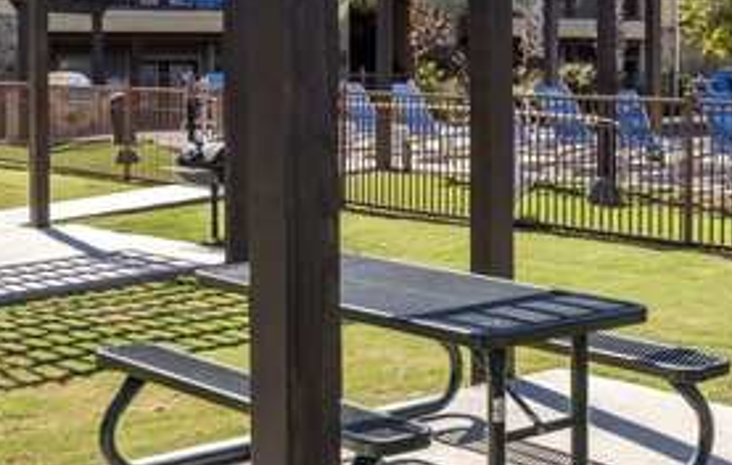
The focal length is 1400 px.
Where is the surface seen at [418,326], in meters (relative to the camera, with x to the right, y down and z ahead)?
(0.18, 0.32, 4.84)

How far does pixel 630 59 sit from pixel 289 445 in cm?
4026

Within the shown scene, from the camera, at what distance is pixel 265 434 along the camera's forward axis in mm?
3695

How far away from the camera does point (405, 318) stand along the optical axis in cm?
491

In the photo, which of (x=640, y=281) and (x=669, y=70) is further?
(x=669, y=70)

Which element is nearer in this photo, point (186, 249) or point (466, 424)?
point (466, 424)

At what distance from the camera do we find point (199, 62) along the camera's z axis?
35.0 meters

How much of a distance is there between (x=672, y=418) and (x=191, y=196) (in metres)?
10.5

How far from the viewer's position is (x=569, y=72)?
104 feet

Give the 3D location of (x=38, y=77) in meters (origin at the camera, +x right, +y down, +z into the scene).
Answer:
(-3.39, -1.62, 14.89)

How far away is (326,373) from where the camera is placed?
11.9 feet

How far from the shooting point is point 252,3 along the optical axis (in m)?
3.67

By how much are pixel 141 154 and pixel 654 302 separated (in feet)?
35.5

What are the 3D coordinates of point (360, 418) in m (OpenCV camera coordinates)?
(-0.01, 0.59, 4.53)

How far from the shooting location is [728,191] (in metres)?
13.4

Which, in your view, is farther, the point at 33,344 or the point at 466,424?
the point at 33,344

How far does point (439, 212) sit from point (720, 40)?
19090mm

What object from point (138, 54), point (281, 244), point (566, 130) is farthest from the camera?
point (138, 54)

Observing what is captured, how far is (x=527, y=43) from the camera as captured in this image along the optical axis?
104 feet

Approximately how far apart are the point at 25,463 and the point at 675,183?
963 cm

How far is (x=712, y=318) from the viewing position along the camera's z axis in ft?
29.7

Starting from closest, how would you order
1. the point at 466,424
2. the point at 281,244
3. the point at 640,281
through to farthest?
the point at 281,244 < the point at 466,424 < the point at 640,281

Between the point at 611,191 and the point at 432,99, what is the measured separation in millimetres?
2446
